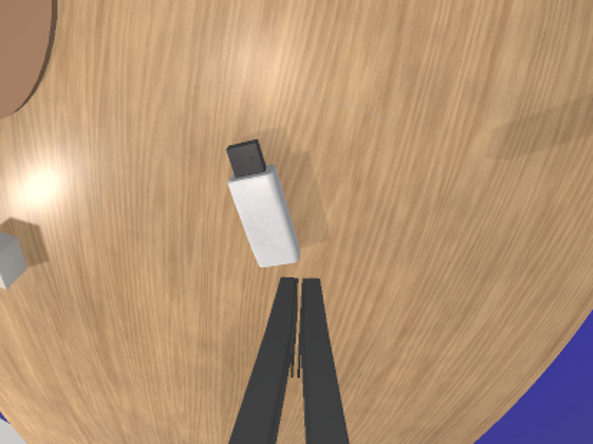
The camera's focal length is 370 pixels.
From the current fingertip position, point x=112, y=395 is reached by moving 15.4 cm to the left, 18.8 cm down and 4.9 cm forward.
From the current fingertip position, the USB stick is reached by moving 1.6 cm to the left, 0.4 cm up and 4.2 cm forward.
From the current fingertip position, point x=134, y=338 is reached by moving 10.5 cm to the left, 10.1 cm down and 5.1 cm forward.
